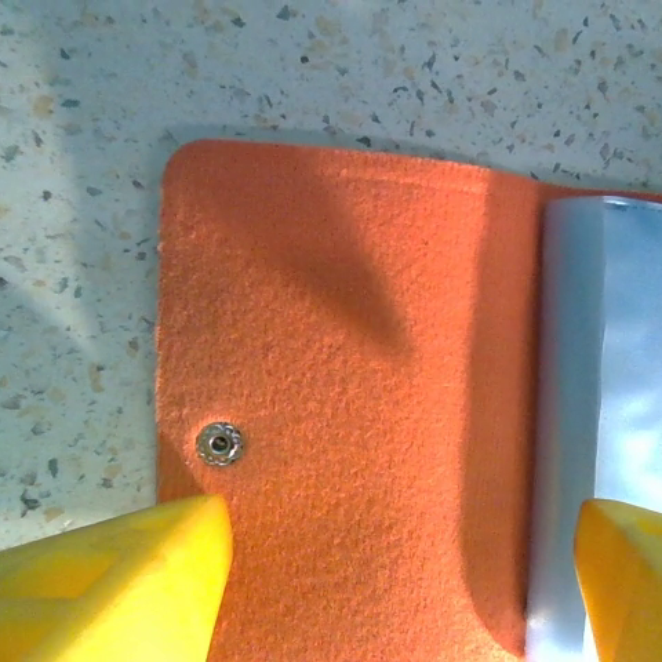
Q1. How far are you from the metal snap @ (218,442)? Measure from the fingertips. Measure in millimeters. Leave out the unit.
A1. 36

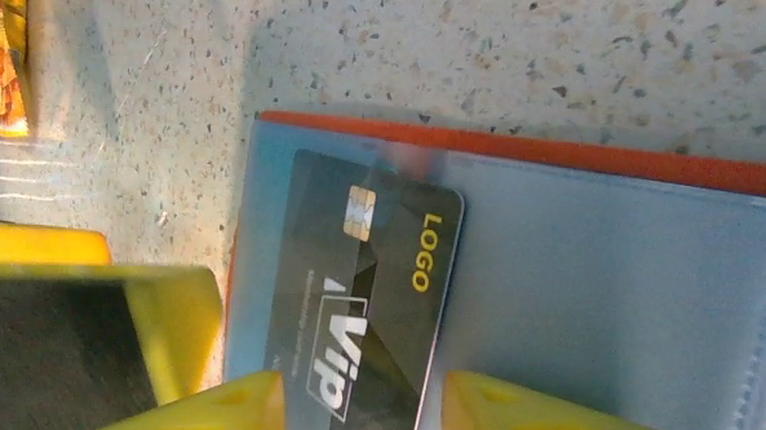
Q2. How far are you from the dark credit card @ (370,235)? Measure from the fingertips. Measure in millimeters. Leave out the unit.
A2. 35

